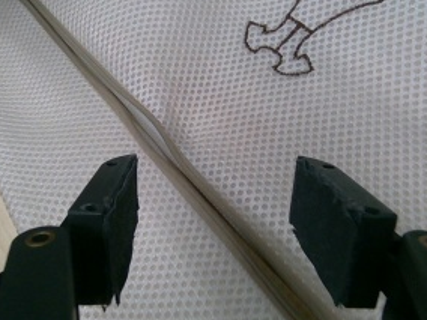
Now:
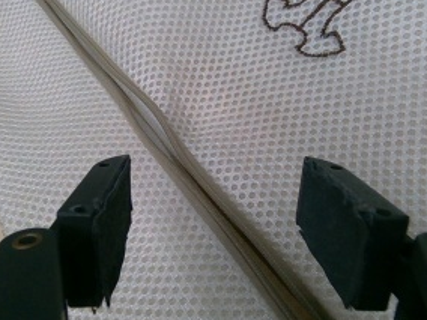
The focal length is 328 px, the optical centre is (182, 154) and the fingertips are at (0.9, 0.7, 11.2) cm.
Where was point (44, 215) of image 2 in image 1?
[55, 215]
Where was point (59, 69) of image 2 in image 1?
[61, 84]
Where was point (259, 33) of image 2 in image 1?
[242, 55]
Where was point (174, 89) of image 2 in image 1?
[169, 102]
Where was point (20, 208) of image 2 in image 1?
[33, 209]
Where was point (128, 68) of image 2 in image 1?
[128, 83]
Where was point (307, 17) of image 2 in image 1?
[282, 41]
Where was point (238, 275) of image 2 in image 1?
[237, 270]
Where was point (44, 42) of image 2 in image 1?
[45, 58]
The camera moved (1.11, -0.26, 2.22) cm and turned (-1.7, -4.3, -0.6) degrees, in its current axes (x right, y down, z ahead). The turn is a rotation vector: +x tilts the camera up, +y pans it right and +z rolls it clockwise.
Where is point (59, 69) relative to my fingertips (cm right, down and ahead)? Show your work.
Match in image 1: (61, 84)
Lens distortion: small
With the camera's turn undone = (61, 84) rotated by (1.7, 4.3, 0.6) degrees = (88, 74)
Disparity in x = 88 - 59 = 29 px
Pixels from centre = 88 - 182 = -94 px
Depth = (focal length * move right - pixels from centre * move ahead) / disparity = (328 * 1.11 - (-94) * 2.22) / 29 = (364.08 - (-208.68)) / 29 = 572.76 / 29 = 19.8 cm
Right of the camera = (x - centre x) * depth / focal length = (59 - 182) * 19.8 / 328 = -7.4 cm
Down from the camera = (y - centre y) * depth / focal length = (69 - 154) * 19.8 / 328 = -5.1 cm
Offset = (right, down, depth) - fingertips = (-7.4, -5.1, 19.8) - (0.9, 0.7, 11.2) = (-8.3, -5.8, 8.6) cm
Would the fingertips close on that exact spot? no
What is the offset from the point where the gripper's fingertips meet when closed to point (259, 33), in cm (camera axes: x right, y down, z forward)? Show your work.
Match in image 1: (242, 55)
Lens distortion: small
With the camera's turn undone = (242, 55) rotated by (1.7, 4.3, 0.6) degrees = (270, 43)
Disparity in x = 270 - 259 = 11 px
Pixels from centre = 270 - 182 = 88 px
Depth = (focal length * move right - pixels from centre * move ahead) / disparity = (328 * 1.11 - 88 * 2.22) / 11 = (364.08 - 195.36) / 11 = 168.72 / 11 = 15.3 cm
Right of the camera = (x - centre x) * depth / focal length = (259 - 182) * 15.3 / 328 = 3.6 cm
Down from the camera = (y - centre y) * depth / focal length = (33 - 154) * 15.3 / 328 = -5.6 cm
Offset = (right, down, depth) - fingertips = (3.6, -5.6, 15.3) - (0.9, 0.7, 11.2) = (2.7, -6.3, 4.1) cm
Would the fingertips close on that exact spot? no
